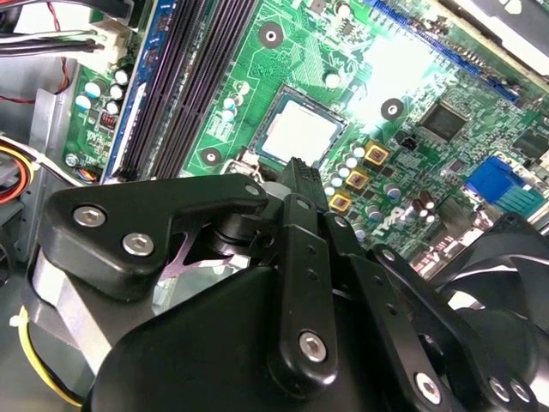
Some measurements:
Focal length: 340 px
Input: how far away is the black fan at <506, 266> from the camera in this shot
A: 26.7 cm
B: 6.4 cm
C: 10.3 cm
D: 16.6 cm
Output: D
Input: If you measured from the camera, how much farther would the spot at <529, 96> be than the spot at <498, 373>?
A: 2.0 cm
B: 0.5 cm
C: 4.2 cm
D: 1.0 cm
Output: C
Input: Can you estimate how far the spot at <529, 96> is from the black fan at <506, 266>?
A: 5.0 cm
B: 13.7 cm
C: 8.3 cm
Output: C
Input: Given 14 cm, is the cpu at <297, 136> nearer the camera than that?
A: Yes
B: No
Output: B
